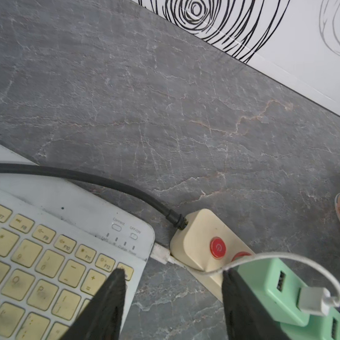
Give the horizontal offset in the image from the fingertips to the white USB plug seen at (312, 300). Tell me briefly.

It's 3.5 inches right.

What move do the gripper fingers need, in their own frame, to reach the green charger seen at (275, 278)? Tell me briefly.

2.6 inches right, 1.6 inches down and 1.1 inches forward.

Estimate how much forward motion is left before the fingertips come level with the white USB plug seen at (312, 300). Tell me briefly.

Around 0.6 inches forward.

